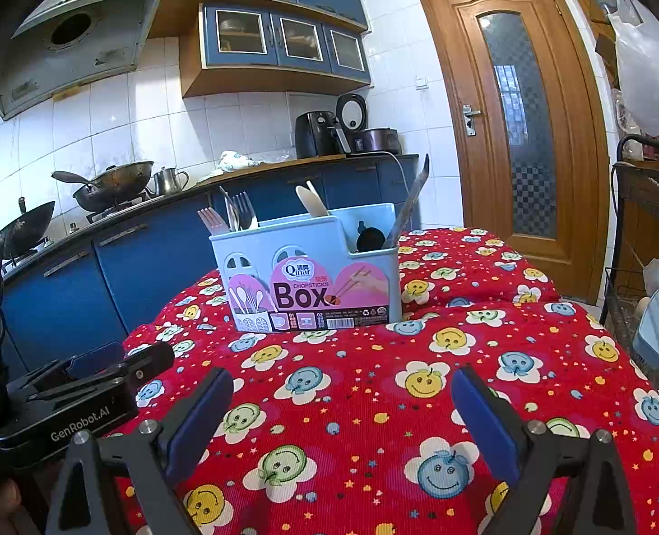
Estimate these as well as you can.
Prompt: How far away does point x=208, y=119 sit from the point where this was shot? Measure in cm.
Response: 116.4 centimeters or so.

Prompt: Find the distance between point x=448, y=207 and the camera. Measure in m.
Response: Depth: 1.516 meters.

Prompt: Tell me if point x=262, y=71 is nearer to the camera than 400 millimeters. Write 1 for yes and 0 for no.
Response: 0

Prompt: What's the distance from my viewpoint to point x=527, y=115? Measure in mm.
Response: Its depth is about 971 millimeters.

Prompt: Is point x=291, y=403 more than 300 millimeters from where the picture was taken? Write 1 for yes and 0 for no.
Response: 0

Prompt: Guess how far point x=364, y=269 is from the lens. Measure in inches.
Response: 9.8 inches from the camera.

